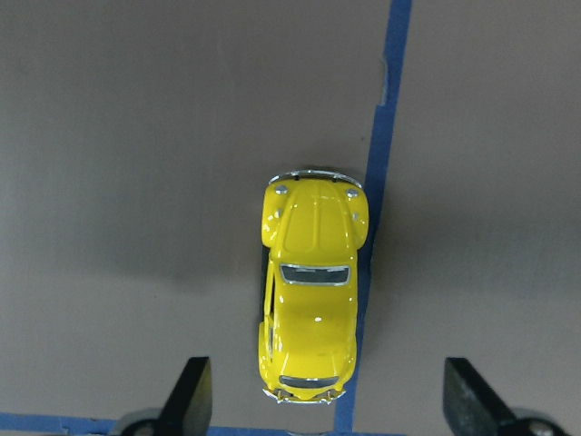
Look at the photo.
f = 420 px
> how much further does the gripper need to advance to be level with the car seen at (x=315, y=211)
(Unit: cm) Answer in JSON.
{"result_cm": 2.6}
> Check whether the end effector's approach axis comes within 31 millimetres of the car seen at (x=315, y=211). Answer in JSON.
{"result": false}
